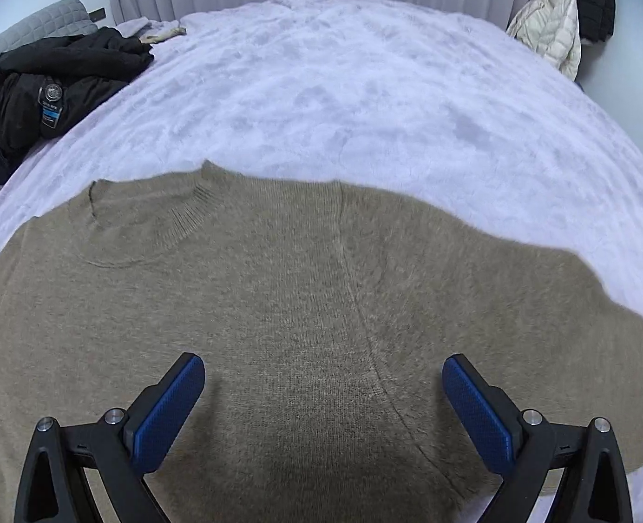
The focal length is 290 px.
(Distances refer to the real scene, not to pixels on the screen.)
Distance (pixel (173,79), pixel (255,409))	17.3 inches
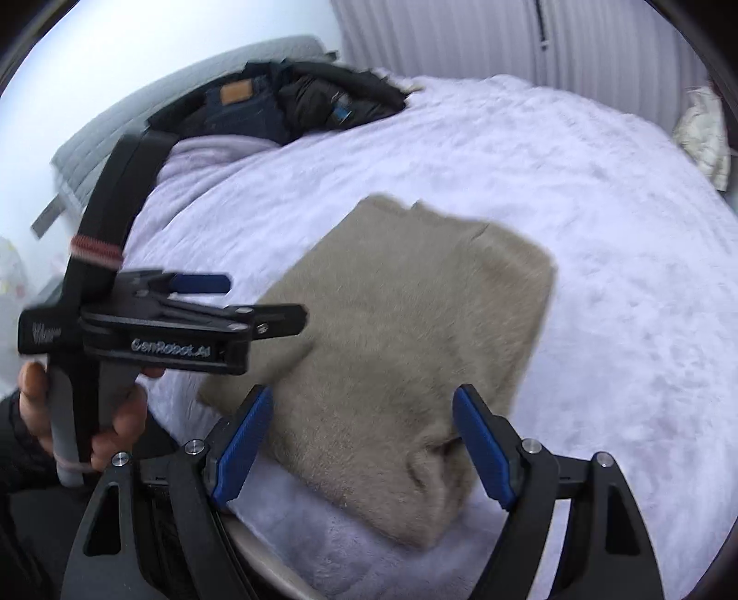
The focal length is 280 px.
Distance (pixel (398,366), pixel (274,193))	17.5 inches
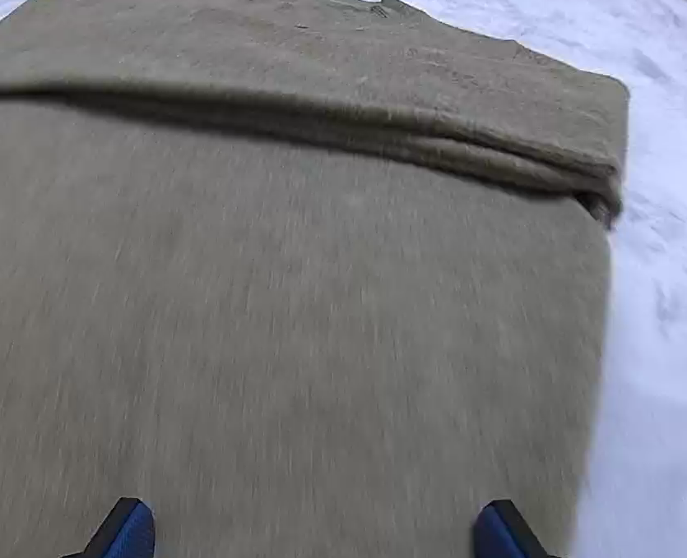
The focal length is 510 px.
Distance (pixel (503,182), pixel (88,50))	9.0 inches
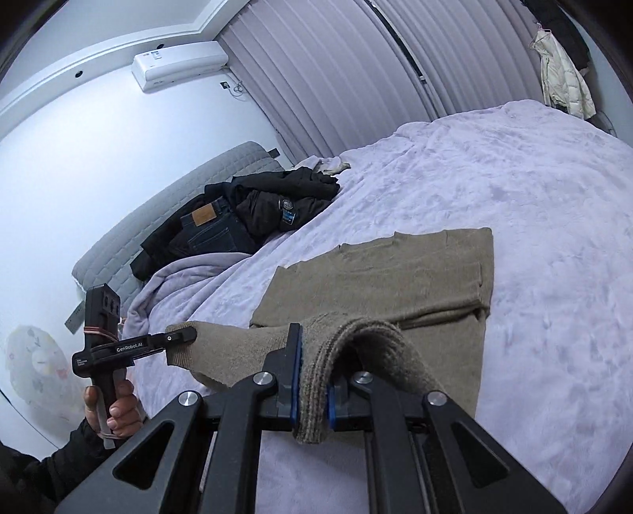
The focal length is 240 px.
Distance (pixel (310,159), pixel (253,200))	33.6 inches
